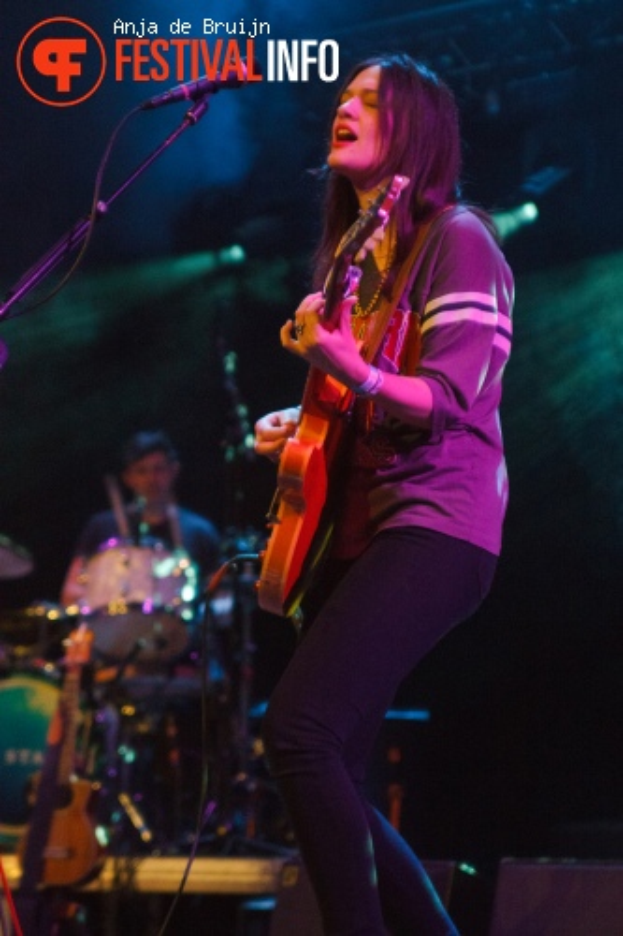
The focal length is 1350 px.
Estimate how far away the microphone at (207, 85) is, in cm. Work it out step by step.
Edge pixels: (141, 111), (256, 66)
True size across the view ≈ 31.8 cm
Apparent size = √((256 − 141)² + (111 − 66)²) = 123 px
Distance = focal length × true size ÷ apparent size = 1350 × 31.8 ÷ 123 = 349.0 cm
